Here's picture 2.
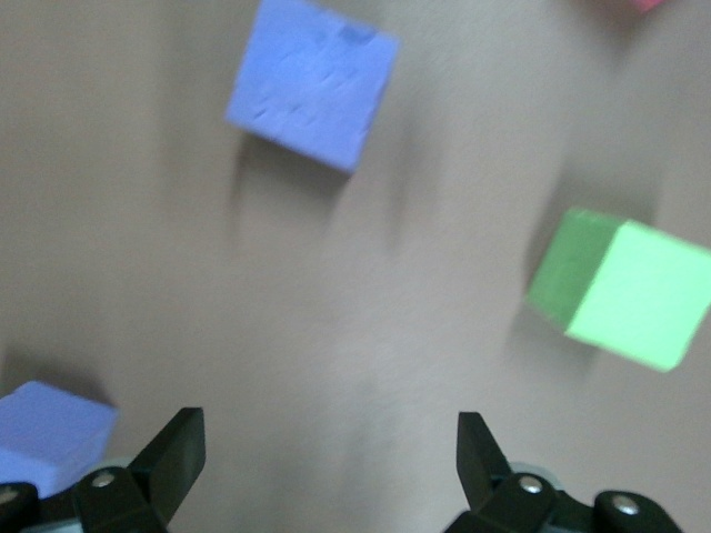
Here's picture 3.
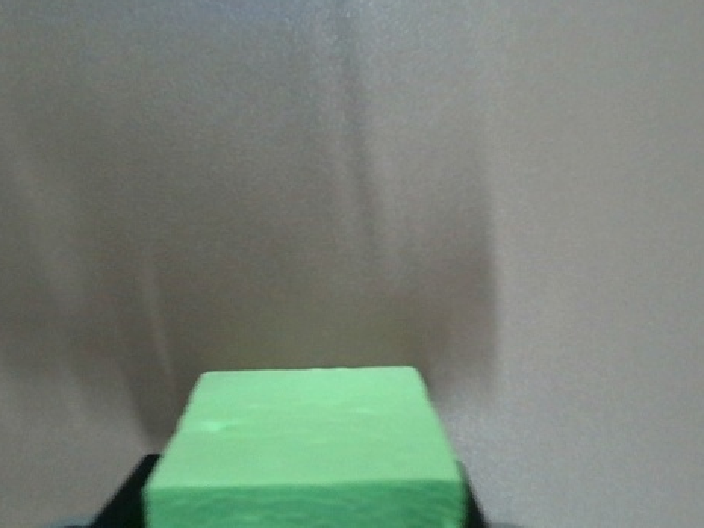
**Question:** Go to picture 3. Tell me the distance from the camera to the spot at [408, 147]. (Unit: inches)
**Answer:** 6.2 in

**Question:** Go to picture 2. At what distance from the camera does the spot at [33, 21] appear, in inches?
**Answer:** 9.3 in

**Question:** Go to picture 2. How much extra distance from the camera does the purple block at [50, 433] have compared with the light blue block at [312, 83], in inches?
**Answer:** 2.6 in

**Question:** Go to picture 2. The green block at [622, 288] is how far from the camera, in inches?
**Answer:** 8.2 in

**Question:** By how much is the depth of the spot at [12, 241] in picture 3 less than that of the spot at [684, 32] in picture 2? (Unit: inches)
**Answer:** 3.3 in

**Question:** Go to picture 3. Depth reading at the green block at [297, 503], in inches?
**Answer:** 4.1 in

